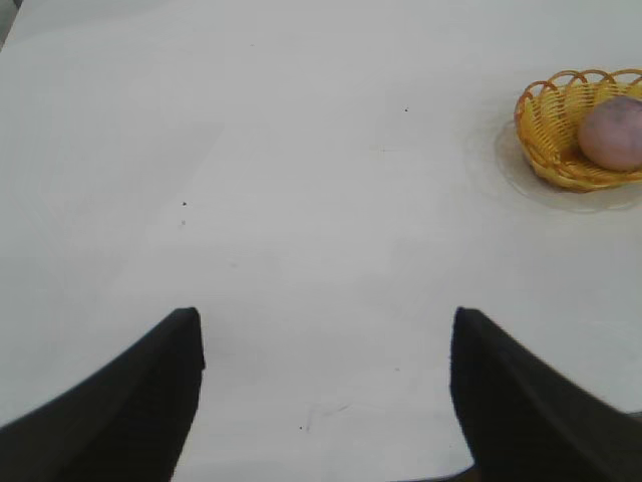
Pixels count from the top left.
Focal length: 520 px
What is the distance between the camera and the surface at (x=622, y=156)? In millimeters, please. 406 millimeters
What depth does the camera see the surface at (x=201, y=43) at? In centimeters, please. 55.0 centimeters
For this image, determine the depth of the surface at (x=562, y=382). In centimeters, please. 9.3 centimeters
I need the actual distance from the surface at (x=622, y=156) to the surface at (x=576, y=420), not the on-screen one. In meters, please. 0.388 meters
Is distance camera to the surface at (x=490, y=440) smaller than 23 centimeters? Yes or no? yes
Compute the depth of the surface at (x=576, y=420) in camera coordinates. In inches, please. 3.1 inches
